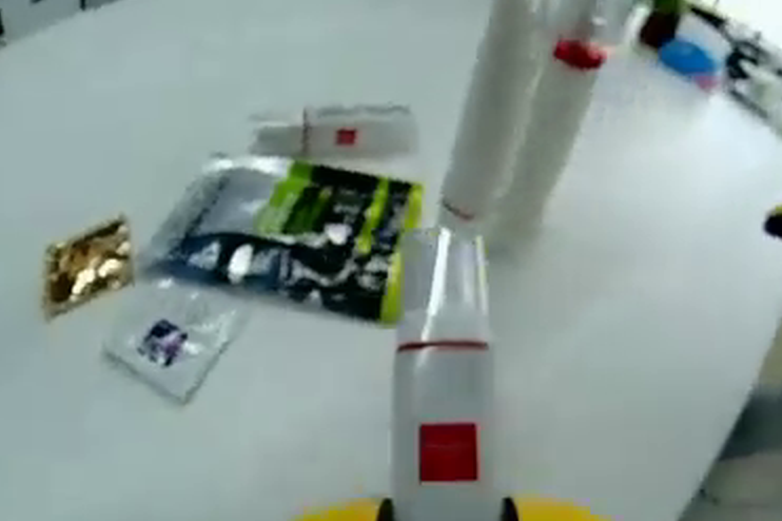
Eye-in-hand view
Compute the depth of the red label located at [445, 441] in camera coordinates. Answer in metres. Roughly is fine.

0.11 metres.

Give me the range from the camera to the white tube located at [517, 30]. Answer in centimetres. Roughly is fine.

16 centimetres.

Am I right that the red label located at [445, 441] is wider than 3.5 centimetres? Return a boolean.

False

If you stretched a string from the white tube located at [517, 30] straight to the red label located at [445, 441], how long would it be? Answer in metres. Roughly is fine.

0.16 metres.

